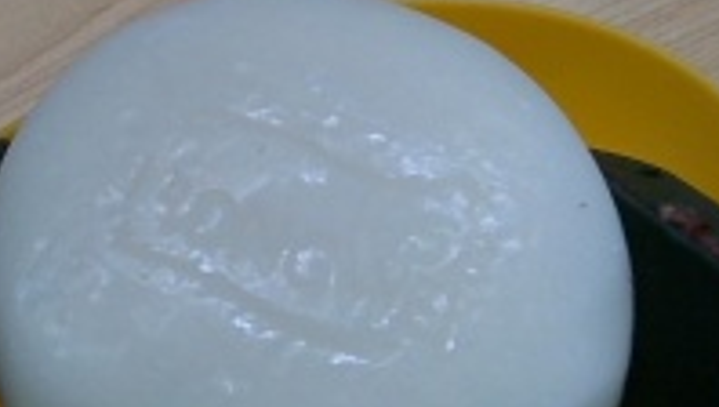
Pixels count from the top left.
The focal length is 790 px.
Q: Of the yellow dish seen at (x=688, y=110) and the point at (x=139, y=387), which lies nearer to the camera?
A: the point at (x=139, y=387)
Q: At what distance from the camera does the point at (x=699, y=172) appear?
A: 0.115m
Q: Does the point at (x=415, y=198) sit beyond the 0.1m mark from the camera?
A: no
